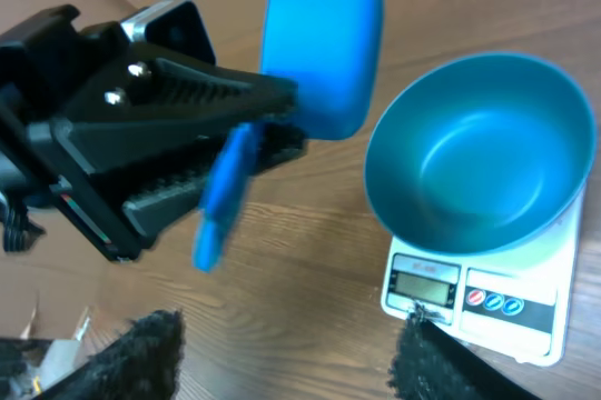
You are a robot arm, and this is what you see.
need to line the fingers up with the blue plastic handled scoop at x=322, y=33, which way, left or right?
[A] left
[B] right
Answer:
B
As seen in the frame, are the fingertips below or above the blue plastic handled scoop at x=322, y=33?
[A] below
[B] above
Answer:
A
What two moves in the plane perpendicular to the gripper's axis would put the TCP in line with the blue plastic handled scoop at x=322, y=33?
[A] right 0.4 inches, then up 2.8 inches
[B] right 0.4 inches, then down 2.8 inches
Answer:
A
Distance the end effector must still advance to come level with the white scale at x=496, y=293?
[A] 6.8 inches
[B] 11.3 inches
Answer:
A
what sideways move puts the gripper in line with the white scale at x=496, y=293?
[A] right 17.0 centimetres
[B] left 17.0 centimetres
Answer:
A
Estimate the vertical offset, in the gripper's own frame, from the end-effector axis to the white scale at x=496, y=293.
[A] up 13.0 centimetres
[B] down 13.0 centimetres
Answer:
B
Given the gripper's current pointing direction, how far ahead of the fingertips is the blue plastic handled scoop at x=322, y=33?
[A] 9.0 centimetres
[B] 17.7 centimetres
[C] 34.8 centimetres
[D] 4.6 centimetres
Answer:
A
